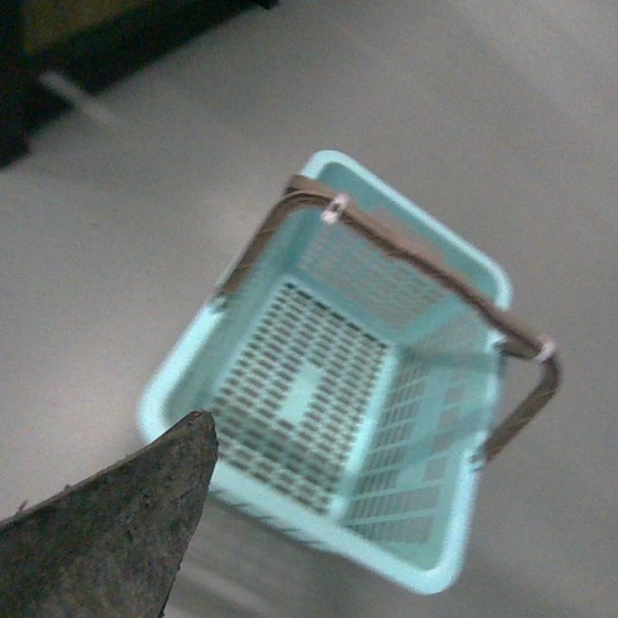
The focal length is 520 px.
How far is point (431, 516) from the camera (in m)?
0.458
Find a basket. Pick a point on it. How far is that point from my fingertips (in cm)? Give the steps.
Where the fingertips would meet: pixel (414, 424), depth ≈ 10.2 cm
Basket: pixel (438, 567), depth ≈ 40.3 cm
Ahead = object depth − fingertip depth = 40.3 − 10.2 = 30.1 cm
Right of the fingertips ≈ 4.6 cm
Down from the fingertips ≈ 17.7 cm
Straight-line distance = √(ahead² + right² + down²) = √(30.1² + 4.6² + 17.7²) = 35.2 cm
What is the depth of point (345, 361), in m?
0.699
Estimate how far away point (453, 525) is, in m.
0.432
